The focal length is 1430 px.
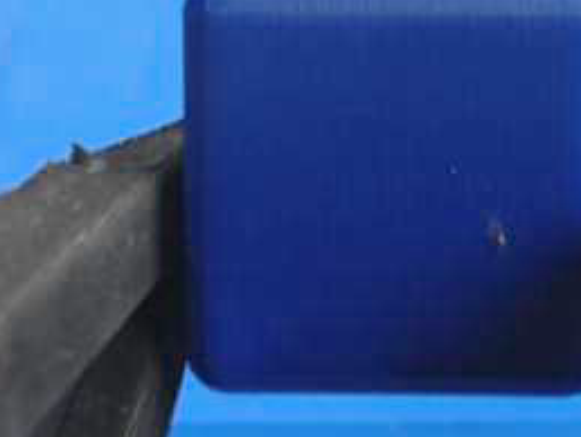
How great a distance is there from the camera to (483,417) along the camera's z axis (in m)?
0.461

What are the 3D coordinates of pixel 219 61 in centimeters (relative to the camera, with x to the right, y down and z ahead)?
(-0.7, -1.5, 13.6)

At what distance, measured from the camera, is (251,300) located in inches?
5.64

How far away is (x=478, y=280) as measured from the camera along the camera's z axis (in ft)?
0.461

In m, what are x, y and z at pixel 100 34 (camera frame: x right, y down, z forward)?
(-0.073, -0.070, 0.552)

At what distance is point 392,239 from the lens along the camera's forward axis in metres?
0.140

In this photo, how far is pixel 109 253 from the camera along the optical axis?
0.128m

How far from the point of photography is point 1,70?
54.3 cm

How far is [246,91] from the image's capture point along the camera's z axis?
13.6 centimetres

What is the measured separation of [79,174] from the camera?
0.450 feet

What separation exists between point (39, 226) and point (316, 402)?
0.350 meters

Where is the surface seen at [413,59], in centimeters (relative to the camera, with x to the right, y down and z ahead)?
(1.2, -1.5, 13.5)

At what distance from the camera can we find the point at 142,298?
14.2 cm

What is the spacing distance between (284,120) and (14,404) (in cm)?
4.2

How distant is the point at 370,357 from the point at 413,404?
325 millimetres

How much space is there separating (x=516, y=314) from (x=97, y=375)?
4.1cm
